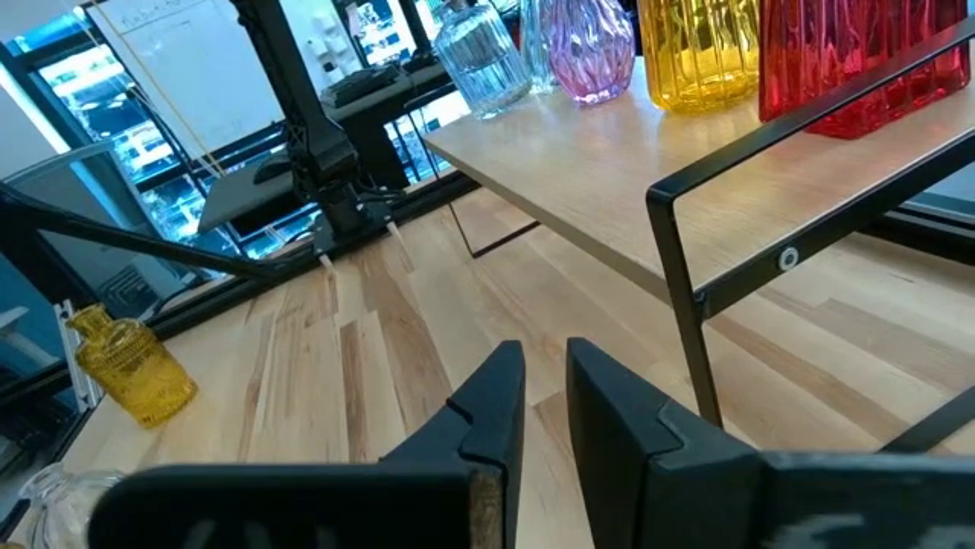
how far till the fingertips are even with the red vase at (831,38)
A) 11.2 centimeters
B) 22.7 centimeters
A)
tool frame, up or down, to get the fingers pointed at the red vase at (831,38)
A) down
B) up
B)
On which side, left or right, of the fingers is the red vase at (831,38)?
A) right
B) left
A)
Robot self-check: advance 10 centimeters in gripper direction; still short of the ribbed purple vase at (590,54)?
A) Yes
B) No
A)
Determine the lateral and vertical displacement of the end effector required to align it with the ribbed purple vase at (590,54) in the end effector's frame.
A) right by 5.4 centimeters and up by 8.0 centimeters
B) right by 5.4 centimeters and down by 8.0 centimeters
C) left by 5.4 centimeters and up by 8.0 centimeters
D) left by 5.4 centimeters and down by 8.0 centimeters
A)
